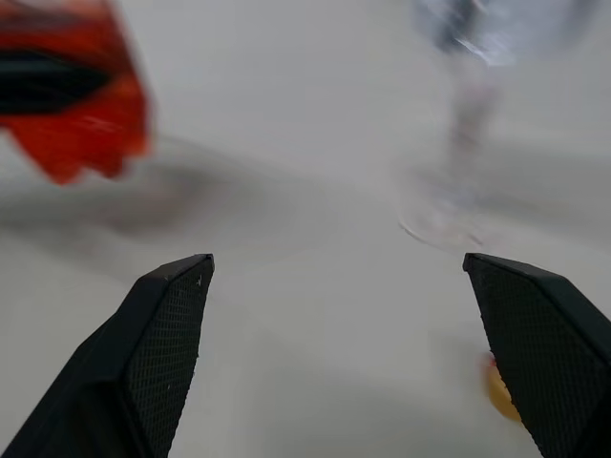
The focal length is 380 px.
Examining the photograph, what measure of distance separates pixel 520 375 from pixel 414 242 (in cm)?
13.4

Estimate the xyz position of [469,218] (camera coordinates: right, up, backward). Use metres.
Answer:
(0.099, 0.007, -0.219)

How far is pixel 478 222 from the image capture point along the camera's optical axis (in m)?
0.216

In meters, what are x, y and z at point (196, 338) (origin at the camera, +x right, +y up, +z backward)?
(-0.024, -0.025, -0.087)

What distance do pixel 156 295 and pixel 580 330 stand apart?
7.6 centimetres

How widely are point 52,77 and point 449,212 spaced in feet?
0.702

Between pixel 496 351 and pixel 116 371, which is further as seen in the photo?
pixel 496 351

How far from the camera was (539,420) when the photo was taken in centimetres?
7.1

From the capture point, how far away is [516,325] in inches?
3.14

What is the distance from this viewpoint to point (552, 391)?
0.069 m

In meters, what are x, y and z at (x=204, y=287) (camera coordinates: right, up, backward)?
(-0.024, -0.015, -0.096)

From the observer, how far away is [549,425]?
69 mm

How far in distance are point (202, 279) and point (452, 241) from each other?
15.7 cm

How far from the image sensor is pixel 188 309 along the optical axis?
8.4 cm

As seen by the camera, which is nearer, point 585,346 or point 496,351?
point 585,346

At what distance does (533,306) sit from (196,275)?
7.3 centimetres

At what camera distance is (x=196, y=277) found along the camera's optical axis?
90 mm

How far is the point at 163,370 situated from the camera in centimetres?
7.0

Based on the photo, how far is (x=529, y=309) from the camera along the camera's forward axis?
2.98 inches
